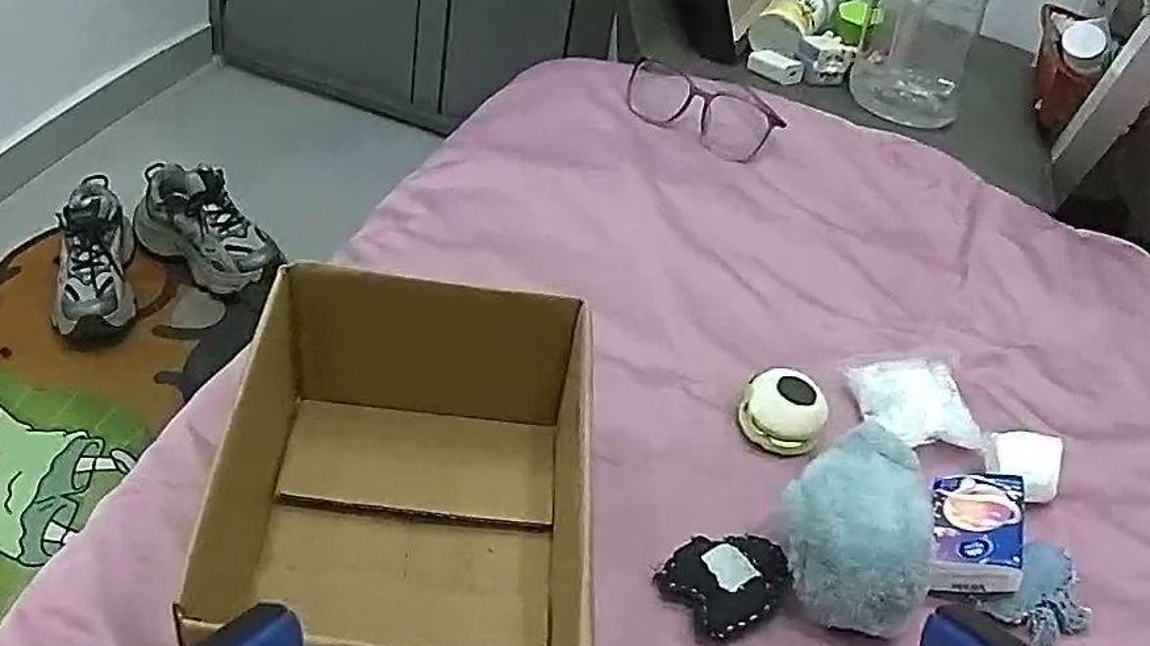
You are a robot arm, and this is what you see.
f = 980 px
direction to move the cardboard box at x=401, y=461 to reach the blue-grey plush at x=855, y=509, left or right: right
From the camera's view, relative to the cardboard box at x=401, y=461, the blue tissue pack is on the right.
